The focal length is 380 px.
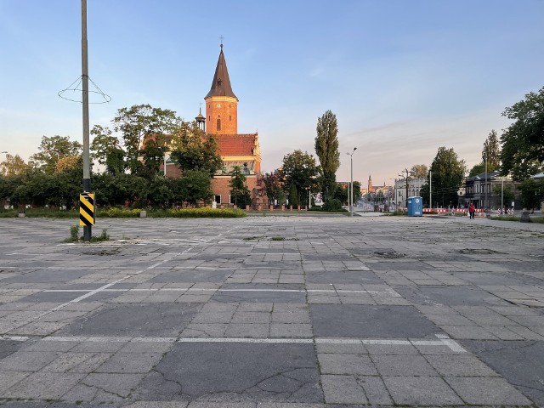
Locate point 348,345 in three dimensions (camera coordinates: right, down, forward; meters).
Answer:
(0.86, 1.60, 4.32)

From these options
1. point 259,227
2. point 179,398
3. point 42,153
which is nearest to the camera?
point 179,398

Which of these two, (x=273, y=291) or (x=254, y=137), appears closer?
(x=273, y=291)

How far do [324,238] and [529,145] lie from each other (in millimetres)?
20112

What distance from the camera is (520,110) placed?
27.0 m

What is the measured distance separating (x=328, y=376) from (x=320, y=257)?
7956 mm

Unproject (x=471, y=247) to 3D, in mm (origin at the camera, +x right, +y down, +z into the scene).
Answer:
(7388, 1622, 14125)

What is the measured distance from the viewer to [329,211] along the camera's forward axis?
66.8 m

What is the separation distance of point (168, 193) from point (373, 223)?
989 inches

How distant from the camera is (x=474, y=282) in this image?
7871mm

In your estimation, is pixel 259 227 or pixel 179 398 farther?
pixel 259 227

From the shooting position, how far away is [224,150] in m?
78.2

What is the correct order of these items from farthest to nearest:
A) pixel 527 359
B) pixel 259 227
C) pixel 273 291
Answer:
pixel 259 227, pixel 273 291, pixel 527 359

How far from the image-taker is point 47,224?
30000 millimetres

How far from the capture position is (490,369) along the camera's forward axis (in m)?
3.71

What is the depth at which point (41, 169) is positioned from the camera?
62.5m

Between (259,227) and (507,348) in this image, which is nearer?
(507,348)

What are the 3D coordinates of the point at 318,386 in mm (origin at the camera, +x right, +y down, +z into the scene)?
(407, 1603, 3350)

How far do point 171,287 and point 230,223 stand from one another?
78.5 ft

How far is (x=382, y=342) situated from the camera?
173 inches

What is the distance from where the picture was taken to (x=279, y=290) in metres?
7.13

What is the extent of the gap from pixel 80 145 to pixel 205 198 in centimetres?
4290

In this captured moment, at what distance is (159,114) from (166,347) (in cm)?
4541
